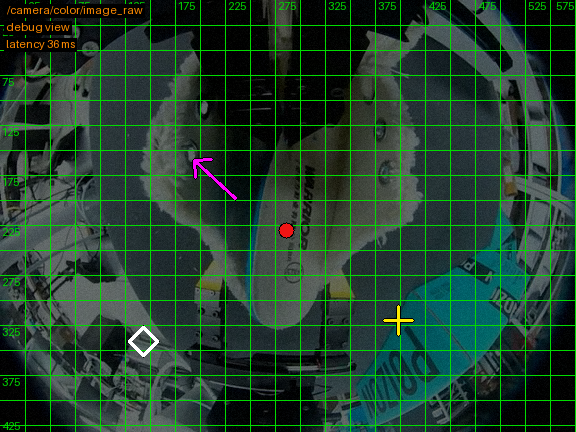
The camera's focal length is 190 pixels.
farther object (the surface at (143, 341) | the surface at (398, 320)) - The surface at (143, 341)
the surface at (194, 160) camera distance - 6.4 centimetres
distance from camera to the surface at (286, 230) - 9.8 centimetres
